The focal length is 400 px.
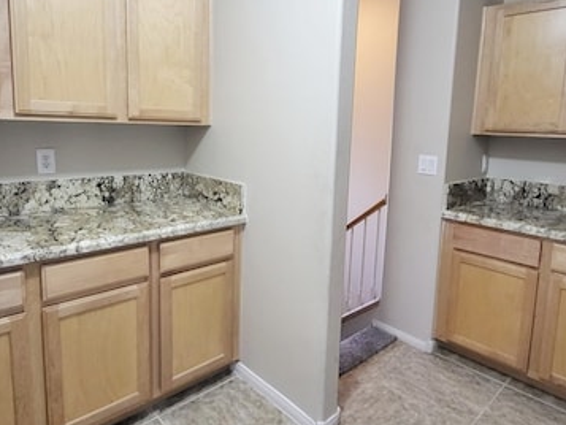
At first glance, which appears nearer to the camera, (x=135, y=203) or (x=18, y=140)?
(x=18, y=140)

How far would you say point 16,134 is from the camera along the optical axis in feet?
6.12

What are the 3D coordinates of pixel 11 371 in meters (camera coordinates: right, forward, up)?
(-0.98, 1.50, -0.57)

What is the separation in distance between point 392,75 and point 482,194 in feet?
5.15

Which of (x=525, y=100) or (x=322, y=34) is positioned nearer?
(x=322, y=34)

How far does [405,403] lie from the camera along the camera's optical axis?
2.06 metres

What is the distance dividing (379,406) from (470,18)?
216 centimetres

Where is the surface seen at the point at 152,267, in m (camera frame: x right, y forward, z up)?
(-0.57, 1.78, -0.23)

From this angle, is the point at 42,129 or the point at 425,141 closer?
the point at 42,129

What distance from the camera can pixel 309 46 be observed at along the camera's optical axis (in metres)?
1.61

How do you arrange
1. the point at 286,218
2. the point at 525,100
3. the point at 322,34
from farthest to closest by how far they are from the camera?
the point at 525,100, the point at 286,218, the point at 322,34

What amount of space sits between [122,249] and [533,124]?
87.7 inches

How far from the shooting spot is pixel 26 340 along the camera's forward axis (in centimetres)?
150

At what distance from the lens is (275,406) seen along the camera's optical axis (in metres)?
2.03

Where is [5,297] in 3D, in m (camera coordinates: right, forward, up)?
(-0.96, 1.42, -0.29)

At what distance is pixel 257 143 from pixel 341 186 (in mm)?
512

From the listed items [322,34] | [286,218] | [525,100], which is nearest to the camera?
[322,34]

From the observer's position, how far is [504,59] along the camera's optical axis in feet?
7.38

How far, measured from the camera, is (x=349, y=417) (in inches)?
77.2

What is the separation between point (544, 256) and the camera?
79.1 inches

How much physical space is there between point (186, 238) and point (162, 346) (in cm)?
51

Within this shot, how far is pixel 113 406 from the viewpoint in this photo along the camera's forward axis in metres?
1.77

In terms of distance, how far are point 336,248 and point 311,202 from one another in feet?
0.73
